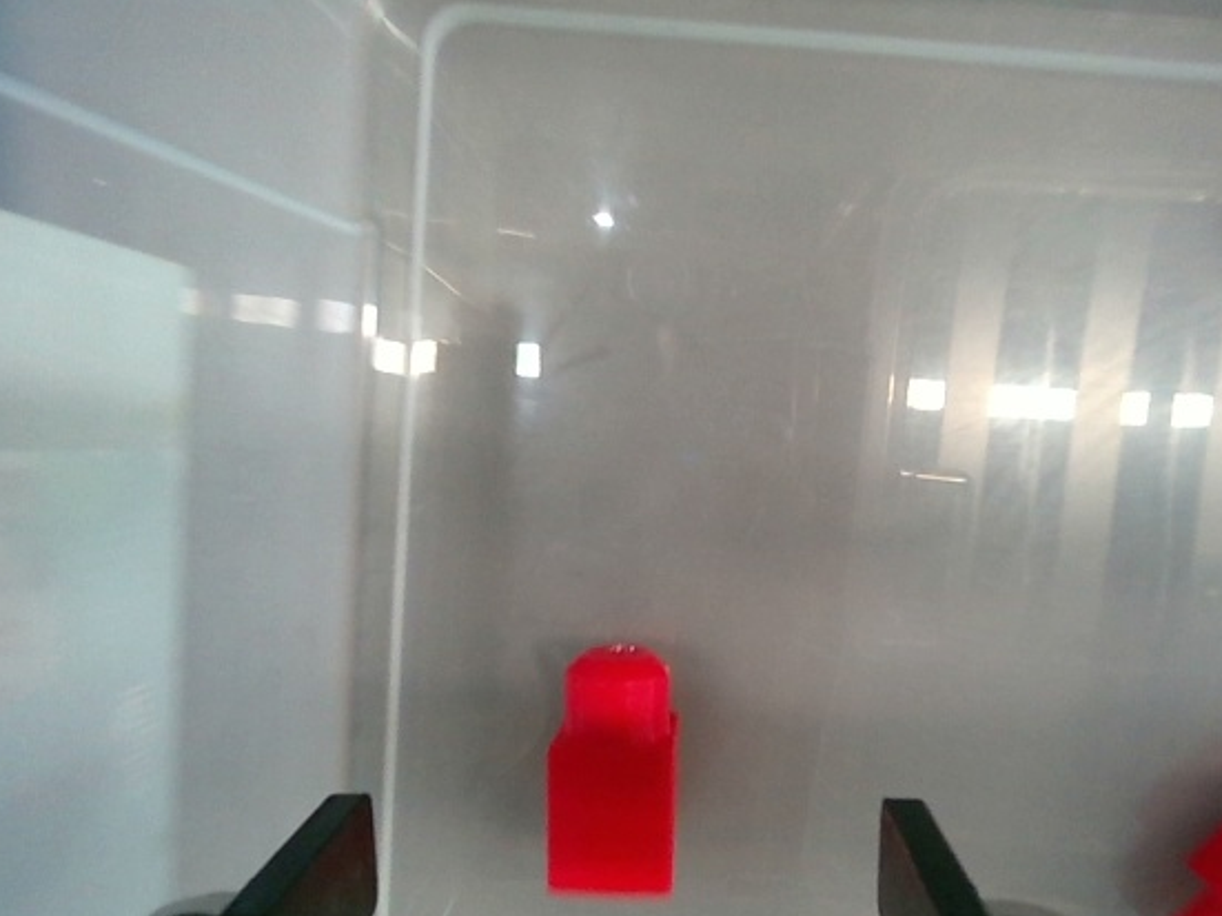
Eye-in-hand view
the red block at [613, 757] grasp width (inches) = 1.2
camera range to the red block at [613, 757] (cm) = 20.5
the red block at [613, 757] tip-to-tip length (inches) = 2.3
